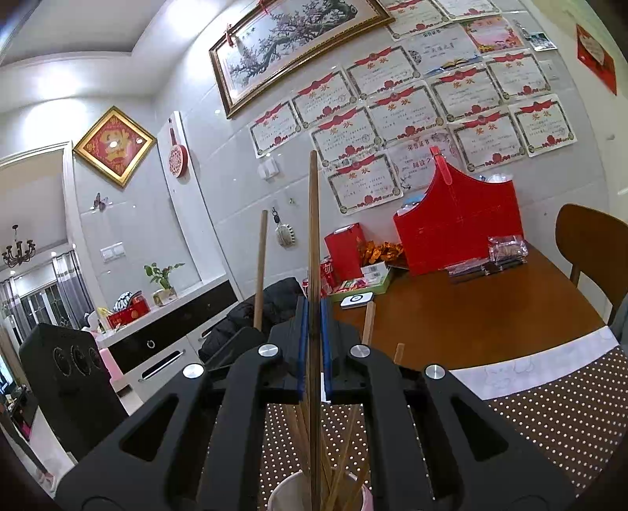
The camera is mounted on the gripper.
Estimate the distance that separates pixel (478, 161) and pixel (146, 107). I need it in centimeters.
222.5
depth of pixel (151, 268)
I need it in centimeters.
116.9
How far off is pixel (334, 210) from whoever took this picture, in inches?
40.5
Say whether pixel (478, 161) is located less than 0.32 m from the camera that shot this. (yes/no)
no
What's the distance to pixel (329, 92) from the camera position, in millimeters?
879
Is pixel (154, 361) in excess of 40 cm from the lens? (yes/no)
yes
